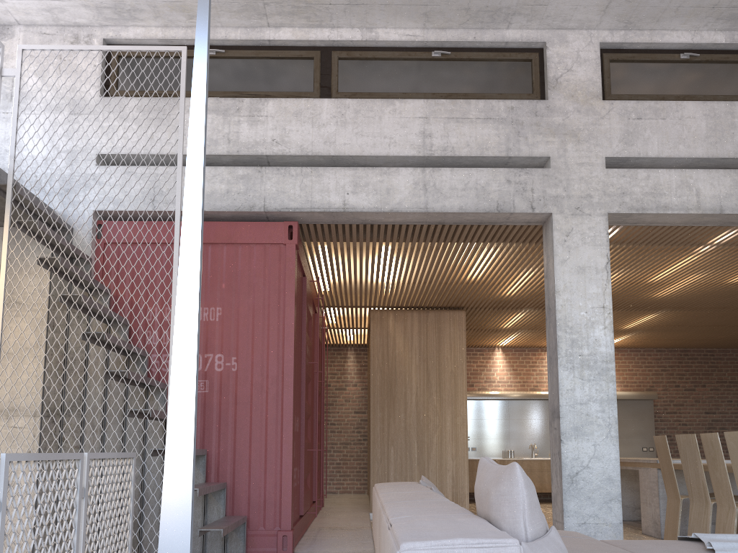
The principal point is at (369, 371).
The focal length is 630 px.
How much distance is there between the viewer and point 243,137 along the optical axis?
6.02 metres

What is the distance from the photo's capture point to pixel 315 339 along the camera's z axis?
8879 mm

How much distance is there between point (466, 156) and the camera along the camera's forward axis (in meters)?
6.04

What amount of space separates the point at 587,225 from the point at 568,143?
82 centimetres

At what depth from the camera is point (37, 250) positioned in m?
5.86

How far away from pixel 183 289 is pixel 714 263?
7500 mm

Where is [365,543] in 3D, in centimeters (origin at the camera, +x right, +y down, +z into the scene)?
(-4, 171, 626)

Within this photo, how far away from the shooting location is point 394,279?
8320mm

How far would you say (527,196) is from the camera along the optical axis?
5.98 metres

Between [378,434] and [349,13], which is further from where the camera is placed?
[378,434]

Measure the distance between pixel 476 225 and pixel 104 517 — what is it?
4303 millimetres

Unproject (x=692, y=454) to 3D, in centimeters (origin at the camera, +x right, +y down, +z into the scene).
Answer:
(317, 81, 618)

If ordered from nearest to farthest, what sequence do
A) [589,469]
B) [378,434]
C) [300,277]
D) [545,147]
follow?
1. [589,469]
2. [545,147]
3. [300,277]
4. [378,434]

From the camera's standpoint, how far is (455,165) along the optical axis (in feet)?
20.5

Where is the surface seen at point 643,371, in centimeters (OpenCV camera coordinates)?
(600, -1, 1378)

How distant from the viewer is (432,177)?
6.00 meters

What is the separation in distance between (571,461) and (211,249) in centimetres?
387

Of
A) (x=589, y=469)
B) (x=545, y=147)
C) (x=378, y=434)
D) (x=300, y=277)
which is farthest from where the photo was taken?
(x=378, y=434)

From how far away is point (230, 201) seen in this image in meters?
5.94

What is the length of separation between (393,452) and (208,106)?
5477 millimetres

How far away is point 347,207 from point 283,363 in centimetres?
158

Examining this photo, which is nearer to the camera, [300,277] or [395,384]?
[300,277]

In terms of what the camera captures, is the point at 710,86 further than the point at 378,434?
No
